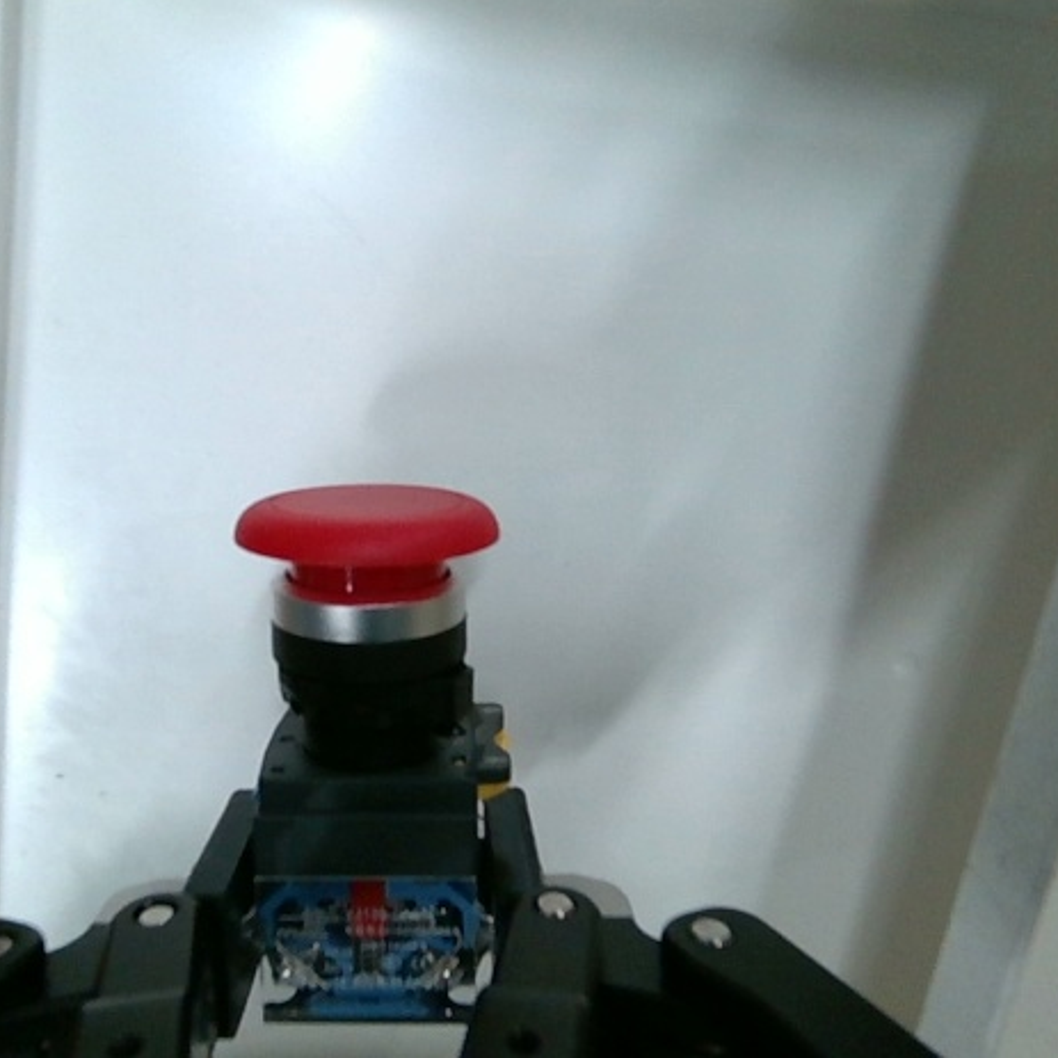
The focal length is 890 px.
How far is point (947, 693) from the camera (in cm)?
24.1
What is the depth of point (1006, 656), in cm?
23.9
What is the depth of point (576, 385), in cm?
22.2
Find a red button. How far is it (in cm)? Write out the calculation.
Position in the image: (366, 542)
Endpoints: (238, 543), (492, 543)
Apparent size = 492 - 238 = 254 px
Actual size ~ 4.0 cm
Depth = focal length * actual size / apparent size = 890 * 4.0 / 254 = 14.0 cm
